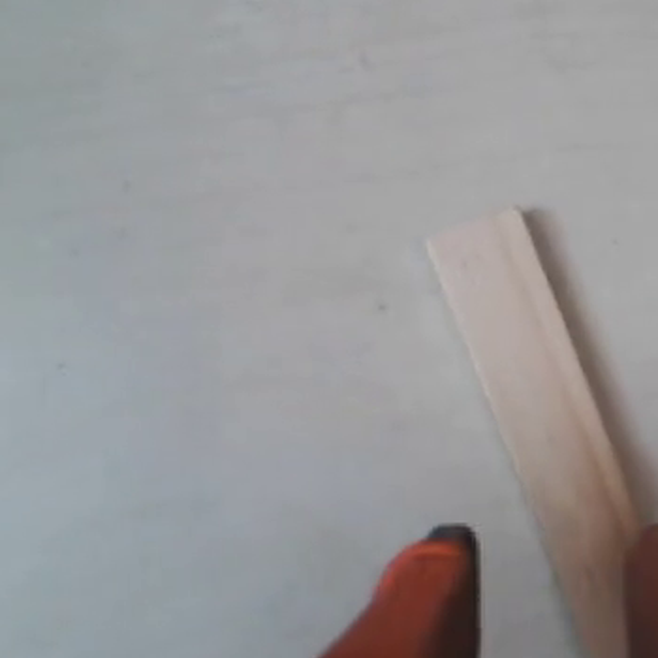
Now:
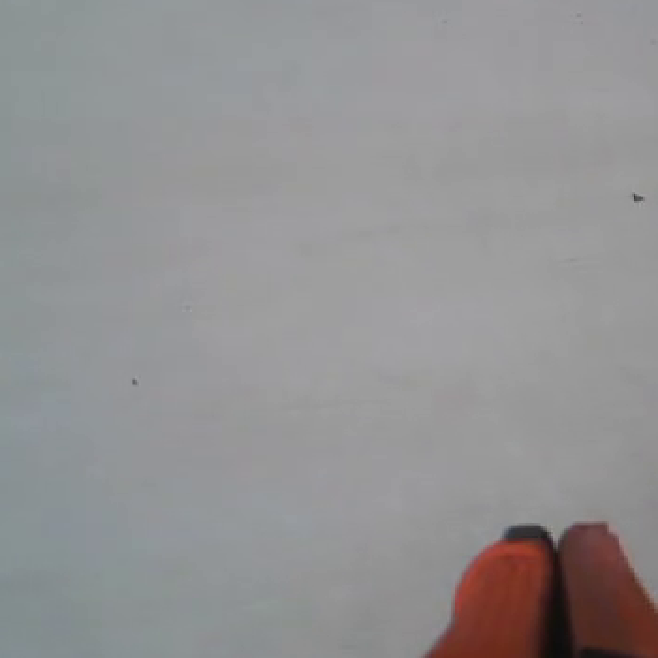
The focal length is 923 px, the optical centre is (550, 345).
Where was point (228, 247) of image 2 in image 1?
out of view
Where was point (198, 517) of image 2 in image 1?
out of view
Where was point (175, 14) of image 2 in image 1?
out of view
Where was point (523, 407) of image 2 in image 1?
out of view
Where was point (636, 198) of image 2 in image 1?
out of view
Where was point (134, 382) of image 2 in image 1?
out of view
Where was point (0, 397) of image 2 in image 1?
out of view
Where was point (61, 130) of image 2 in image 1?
out of view
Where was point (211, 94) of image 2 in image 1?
out of view
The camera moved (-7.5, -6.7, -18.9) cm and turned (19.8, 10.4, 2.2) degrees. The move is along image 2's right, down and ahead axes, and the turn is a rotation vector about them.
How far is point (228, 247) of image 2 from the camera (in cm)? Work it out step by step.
Same point in image 1: out of view, so can't triangulate
Depth: about 36.3 cm
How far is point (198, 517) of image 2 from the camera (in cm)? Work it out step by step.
Same point in image 1: out of view, so can't triangulate
Depth: about 32.1 cm
